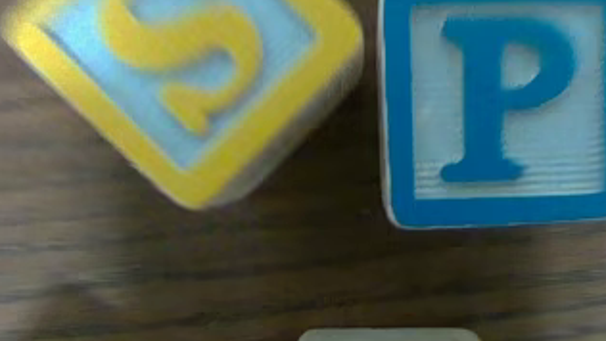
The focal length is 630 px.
[INFO] the spot at pixel (x=56, y=146) depth estimate: 0.108 m
[INFO] range the spot at pixel (x=342, y=27) to the spot at pixel (x=275, y=299): 0.050 m
[INFO] the spot at pixel (x=342, y=27) depth value: 0.074 m
[INFO] the spot at pixel (x=340, y=179) depth (from camera): 0.104 m
[INFO] depth of the spot at pixel (x=503, y=156): 0.071 m
[INFO] depth order the spot at pixel (x=275, y=299) vs the spot at pixel (x=139, y=125) - farther: The spot at pixel (x=275, y=299)
[INFO] depth at the spot at pixel (x=156, y=131): 0.076 m
